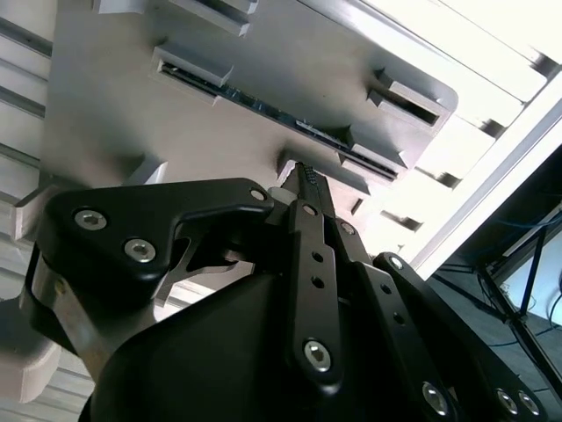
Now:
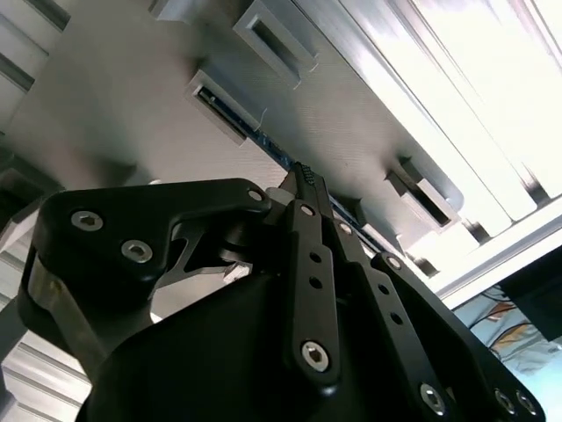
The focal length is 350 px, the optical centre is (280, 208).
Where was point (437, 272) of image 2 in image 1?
[459, 181]
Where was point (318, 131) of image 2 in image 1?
[286, 72]
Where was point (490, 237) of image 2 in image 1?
[504, 128]
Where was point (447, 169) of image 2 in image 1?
[429, 69]
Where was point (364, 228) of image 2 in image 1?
[355, 148]
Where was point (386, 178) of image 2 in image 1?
[368, 96]
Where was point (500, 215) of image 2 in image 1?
[508, 101]
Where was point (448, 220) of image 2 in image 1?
[437, 118]
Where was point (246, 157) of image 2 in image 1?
[231, 118]
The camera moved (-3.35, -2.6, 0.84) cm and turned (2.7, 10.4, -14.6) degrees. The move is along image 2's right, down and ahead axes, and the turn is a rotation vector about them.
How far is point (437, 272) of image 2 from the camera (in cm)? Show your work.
Match in image 1: (459, 181)
Lens distortion: small
Corrected for the turn = (459, 181) rotated by (-2.7, -10.4, 14.6) degrees = (384, 234)
Parallax in x = 384 - 437 = -53 px
Pixels from centre = 384 - 280 = 104 px
Depth = (focal length * move right - pixels from centre * move ahead) / parallax = (350 * (-3.35) - 104 * 0.84) / (-53) = (-1172.5 - 87.36) / (-53) = -1259.86 / (-53) = 23.8 cm
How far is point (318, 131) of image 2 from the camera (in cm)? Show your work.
Match in image 1: (286, 72)
Lens distortion: small
Corrected for the turn = (286, 72) rotated by (-2.7, -10.4, 14.6) degrees = (255, 88)
Parallax in x = 255 - 318 = -63 px
Pixels from centre = 255 - 280 = -25 px
Depth = (focal length * move right - pixels from centre * move ahead) / parallax = (350 * (-3.35) - (-25) * 0.84) / (-63) = (-1172.5 - (-21)) / (-63) = -1151.5 / (-63) = 18.3 cm
